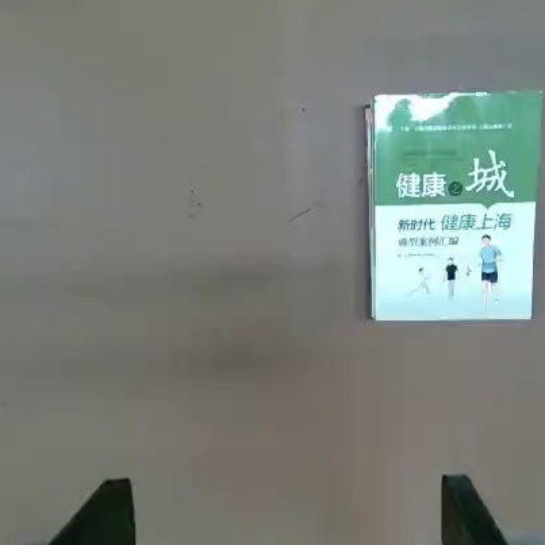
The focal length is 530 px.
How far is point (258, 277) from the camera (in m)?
0.622
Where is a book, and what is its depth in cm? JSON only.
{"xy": [452, 157], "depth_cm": 54.9}
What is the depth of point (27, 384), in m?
0.656
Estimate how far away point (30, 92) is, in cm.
58.5
